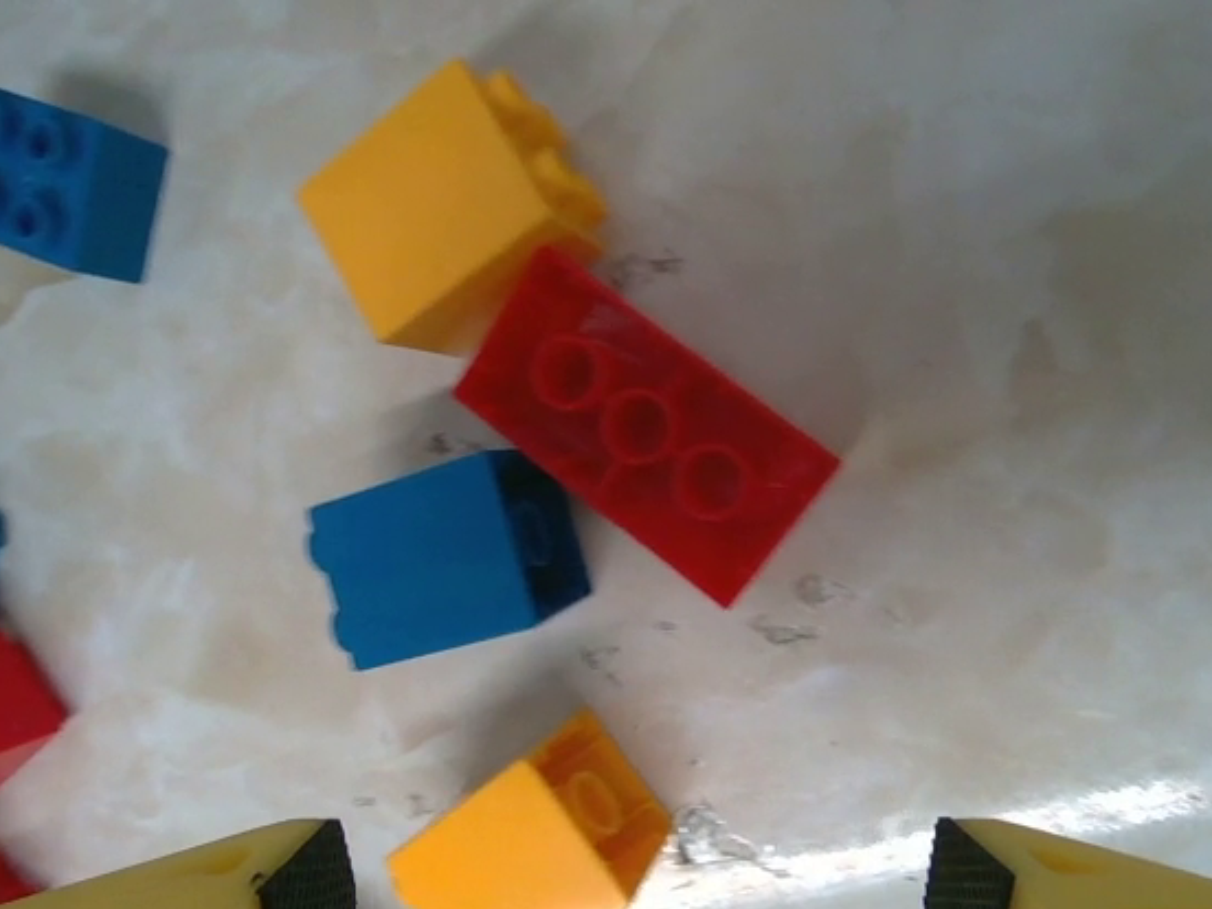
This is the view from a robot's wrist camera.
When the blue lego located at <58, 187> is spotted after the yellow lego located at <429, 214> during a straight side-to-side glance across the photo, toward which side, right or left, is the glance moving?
left
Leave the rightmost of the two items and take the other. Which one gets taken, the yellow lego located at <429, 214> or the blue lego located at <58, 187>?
the blue lego
